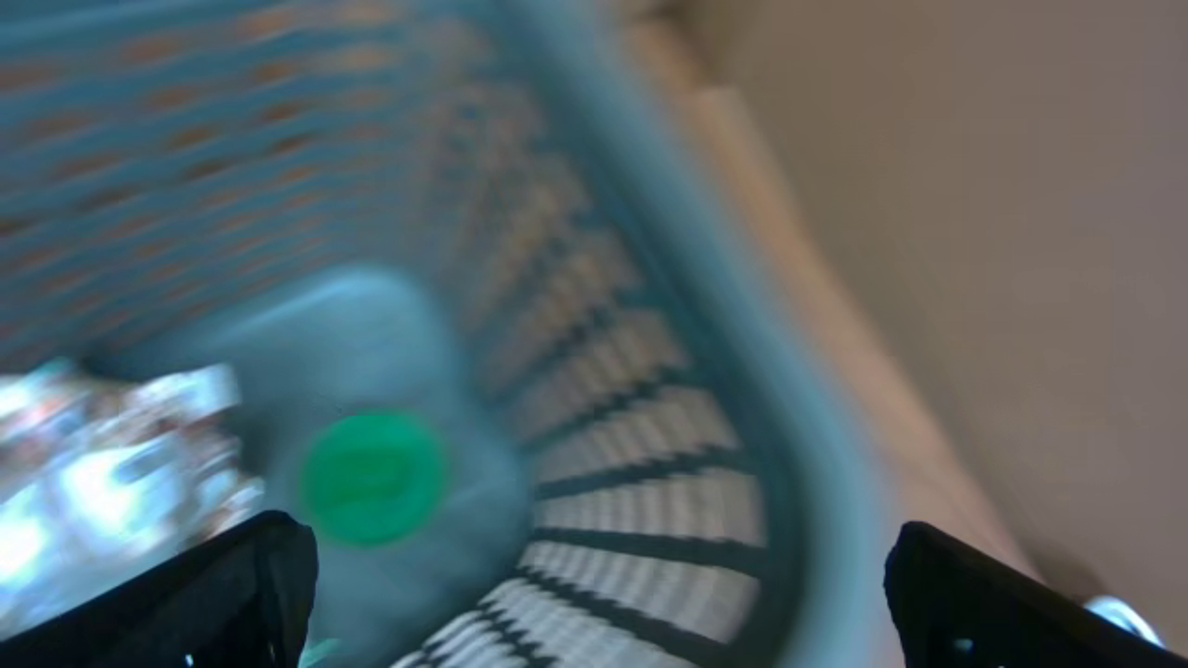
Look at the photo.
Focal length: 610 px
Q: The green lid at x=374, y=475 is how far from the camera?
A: 374 mm.
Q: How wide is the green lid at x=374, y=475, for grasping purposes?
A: 83 mm.
